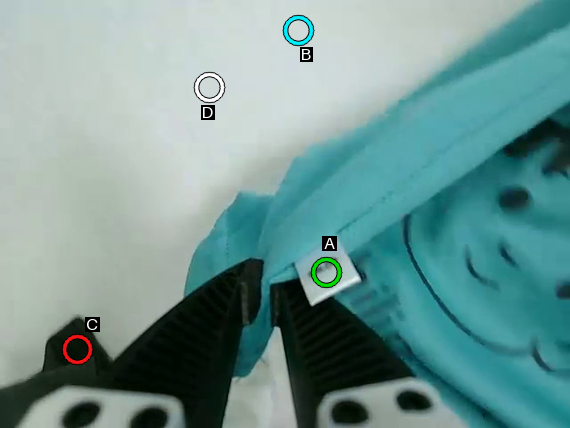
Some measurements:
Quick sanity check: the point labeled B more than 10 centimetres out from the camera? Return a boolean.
true

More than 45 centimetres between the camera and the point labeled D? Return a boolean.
false

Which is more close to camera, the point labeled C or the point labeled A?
point labeled A

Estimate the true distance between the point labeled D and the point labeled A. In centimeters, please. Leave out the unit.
13.5

